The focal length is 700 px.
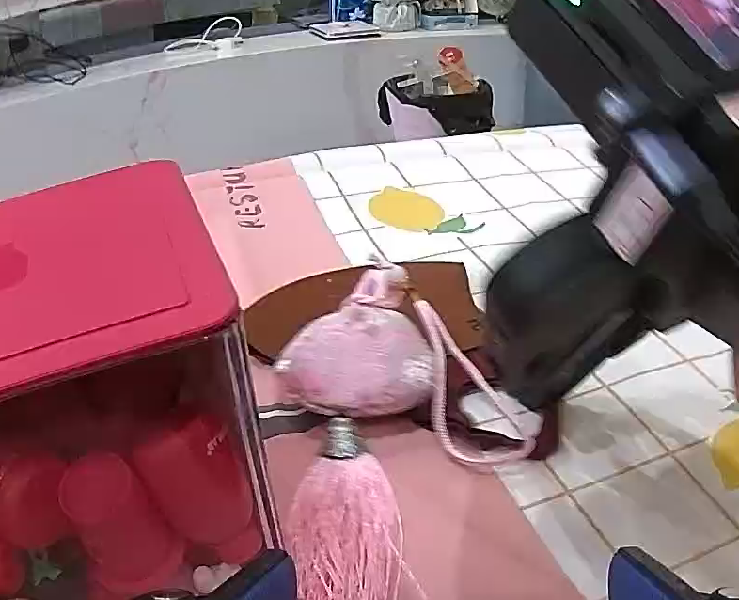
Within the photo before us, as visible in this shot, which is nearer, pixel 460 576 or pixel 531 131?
pixel 460 576

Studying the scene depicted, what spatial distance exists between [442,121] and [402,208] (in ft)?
3.317

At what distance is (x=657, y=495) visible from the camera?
237mm

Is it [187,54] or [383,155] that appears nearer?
[383,155]

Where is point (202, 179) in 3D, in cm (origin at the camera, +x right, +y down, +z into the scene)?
(-12.4, -9.1, 51.1)

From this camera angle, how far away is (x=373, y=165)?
0.523m

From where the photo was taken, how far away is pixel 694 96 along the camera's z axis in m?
0.137

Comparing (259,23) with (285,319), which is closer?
(285,319)

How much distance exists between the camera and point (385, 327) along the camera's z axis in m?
0.272

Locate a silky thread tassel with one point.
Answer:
(346, 548)

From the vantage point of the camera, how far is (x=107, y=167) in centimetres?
157.9

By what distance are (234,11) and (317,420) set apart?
5.670ft

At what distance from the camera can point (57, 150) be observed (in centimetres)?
152.0

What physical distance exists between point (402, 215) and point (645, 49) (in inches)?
12.21

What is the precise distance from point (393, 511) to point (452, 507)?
24 mm

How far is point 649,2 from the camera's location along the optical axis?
150 millimetres

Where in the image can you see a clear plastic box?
(55, 454)

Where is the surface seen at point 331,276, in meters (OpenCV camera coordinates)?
(-0.020, -0.013, 0.373)

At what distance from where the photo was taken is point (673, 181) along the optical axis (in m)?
0.137
